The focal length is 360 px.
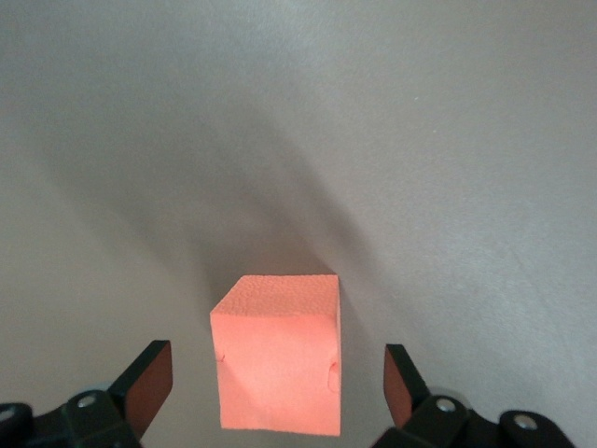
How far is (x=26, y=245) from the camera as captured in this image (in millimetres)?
241

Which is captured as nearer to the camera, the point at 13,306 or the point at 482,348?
the point at 482,348

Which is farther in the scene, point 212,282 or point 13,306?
point 13,306

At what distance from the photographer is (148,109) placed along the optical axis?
0.702 ft

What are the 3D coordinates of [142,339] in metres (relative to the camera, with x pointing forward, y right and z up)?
(0.240, -0.106, -0.074)

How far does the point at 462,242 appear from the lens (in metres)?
0.20

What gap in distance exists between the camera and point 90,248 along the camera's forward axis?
0.769ft

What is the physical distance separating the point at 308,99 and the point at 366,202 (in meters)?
0.07

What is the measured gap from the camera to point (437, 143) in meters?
0.20

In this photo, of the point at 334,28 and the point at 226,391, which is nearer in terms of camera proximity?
the point at 226,391

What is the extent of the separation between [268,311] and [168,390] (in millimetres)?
52

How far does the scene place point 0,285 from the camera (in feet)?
0.81

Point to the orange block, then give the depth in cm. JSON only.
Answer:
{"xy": [278, 359], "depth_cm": 15.8}

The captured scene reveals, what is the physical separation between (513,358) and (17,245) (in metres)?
0.32

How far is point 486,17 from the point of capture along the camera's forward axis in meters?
0.18

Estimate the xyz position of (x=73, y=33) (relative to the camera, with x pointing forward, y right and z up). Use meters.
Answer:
(0.213, -0.136, 0.116)

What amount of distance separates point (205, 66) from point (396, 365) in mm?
184

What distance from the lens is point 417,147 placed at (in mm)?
196
